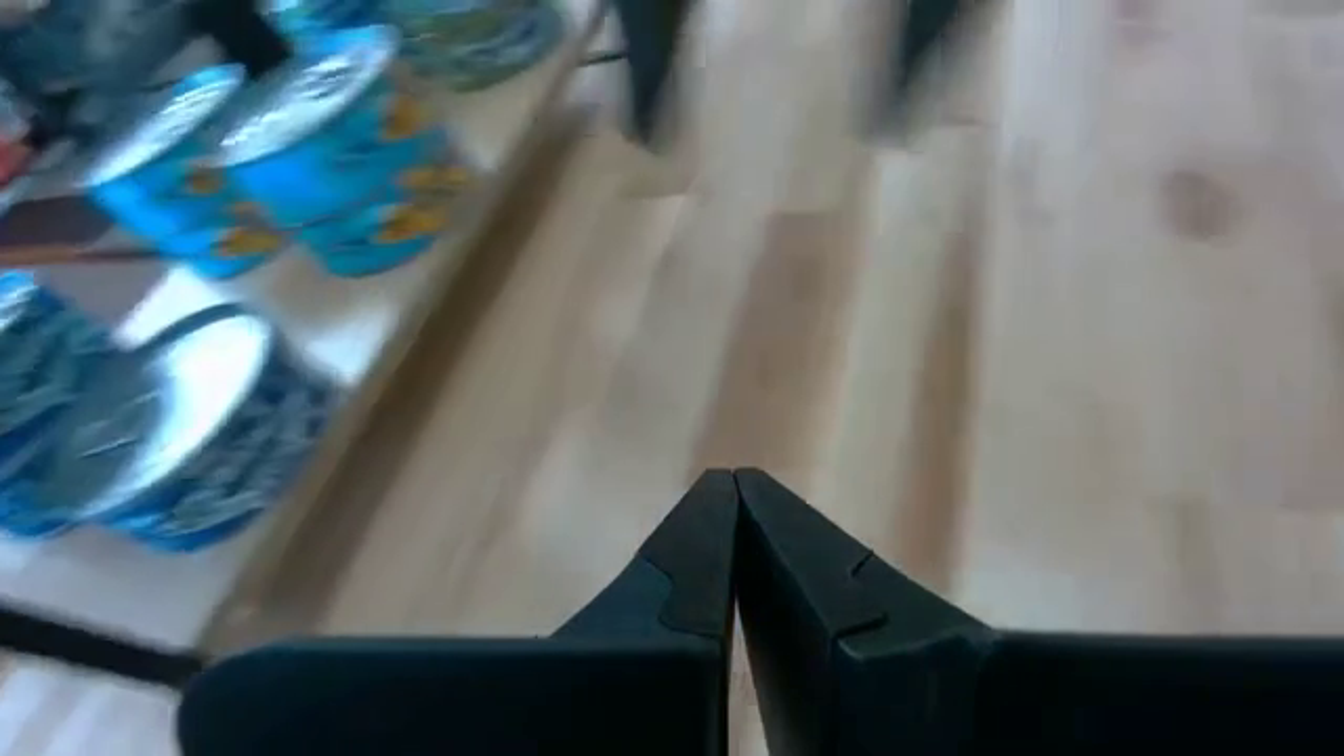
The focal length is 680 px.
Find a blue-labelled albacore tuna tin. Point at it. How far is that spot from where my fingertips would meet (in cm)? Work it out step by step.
Where the fingertips would meet: pixel (739, 503), depth ≈ 11.0 cm
Blue-labelled albacore tuna tin: pixel (156, 181), depth ≈ 30.1 cm
Forward = object depth - fingertip depth = 30.1 - 11.0 = 19.1 cm
Right of the fingertips ≈ -24.2 cm
Down from the fingertips ≈ -11.0 cm
Total distance = sqrt(forward^2 + right^2 + down^2) = sqrt(19.1^2 + (-24.2)^2 + (-11.0)^2) = 32.7 cm
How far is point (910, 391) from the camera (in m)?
0.219
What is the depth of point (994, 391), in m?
0.209
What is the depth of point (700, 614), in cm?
6.1
